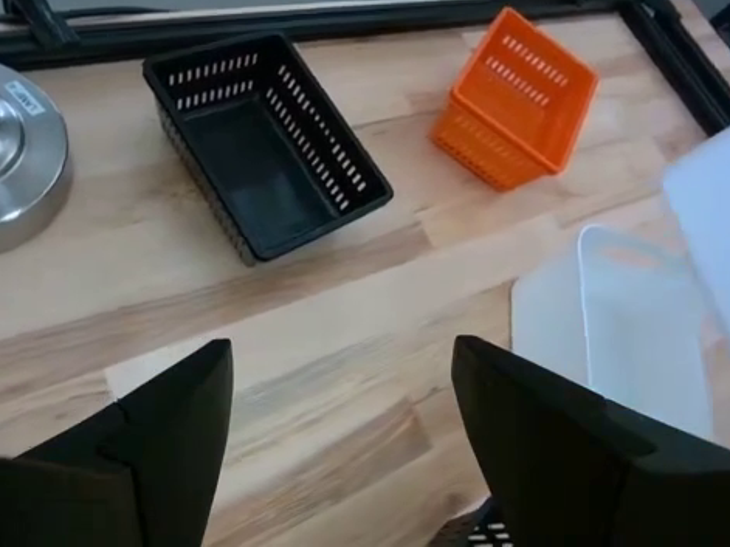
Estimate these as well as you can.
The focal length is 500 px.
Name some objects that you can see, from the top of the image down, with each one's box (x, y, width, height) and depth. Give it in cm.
1. orange plastic basket: [431, 8, 167, 183]; 51.4 cm
2. black plastic basket: [144, 34, 248, 231]; 39.4 cm
3. white plastic container: [511, 226, 202, 213]; 43.7 cm

